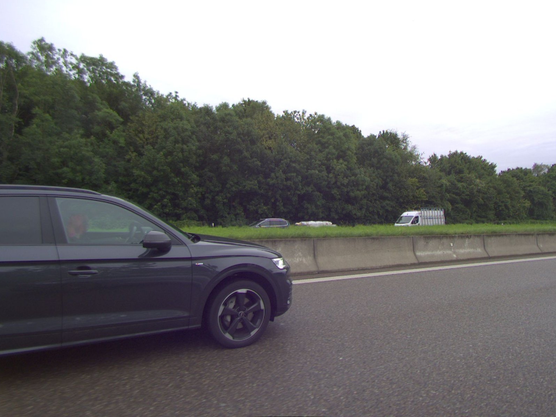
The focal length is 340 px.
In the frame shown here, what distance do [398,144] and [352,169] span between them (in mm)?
21762

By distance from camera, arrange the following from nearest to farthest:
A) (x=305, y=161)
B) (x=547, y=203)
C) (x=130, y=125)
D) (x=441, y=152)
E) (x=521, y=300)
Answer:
(x=521, y=300), (x=130, y=125), (x=305, y=161), (x=441, y=152), (x=547, y=203)

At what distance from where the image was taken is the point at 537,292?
20.6 feet

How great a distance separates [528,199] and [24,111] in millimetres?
89878

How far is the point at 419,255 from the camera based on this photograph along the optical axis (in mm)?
9978

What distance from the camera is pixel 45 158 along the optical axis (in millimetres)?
32276

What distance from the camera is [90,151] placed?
1289 inches

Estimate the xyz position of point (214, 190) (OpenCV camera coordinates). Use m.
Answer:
(-7.14, -1.88, 38.79)

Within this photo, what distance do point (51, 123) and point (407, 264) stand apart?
33109mm

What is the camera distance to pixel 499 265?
30.3 feet

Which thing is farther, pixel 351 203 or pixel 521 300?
pixel 351 203

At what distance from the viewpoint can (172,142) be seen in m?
36.4

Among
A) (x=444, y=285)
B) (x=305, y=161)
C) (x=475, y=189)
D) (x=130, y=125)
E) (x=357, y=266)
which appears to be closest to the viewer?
(x=444, y=285)

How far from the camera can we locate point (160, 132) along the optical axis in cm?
3483

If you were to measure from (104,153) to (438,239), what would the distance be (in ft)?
126

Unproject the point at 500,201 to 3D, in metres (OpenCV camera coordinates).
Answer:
(42.55, -1.26, 63.75)

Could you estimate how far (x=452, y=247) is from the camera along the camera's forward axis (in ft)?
35.7

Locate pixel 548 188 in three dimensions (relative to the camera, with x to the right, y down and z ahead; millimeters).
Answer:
(59388, -4170, 72757)

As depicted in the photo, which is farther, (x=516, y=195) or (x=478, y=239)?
(x=516, y=195)

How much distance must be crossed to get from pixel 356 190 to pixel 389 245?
119 feet

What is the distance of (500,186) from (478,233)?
2534 inches

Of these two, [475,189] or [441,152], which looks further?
[441,152]

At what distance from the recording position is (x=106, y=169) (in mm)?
36798
